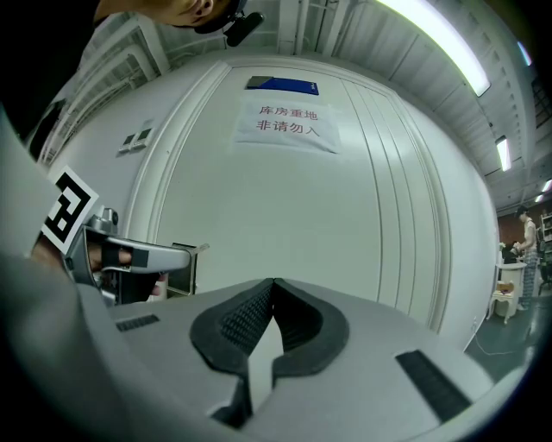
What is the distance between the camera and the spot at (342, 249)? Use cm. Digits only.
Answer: 27.7
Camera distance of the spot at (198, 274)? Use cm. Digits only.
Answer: 24.9
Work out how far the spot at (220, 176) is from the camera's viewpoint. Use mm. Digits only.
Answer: 300
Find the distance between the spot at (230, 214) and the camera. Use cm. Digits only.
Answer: 28.2
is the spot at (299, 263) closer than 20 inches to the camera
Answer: yes
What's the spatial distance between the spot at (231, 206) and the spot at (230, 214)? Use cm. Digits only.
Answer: 1.8
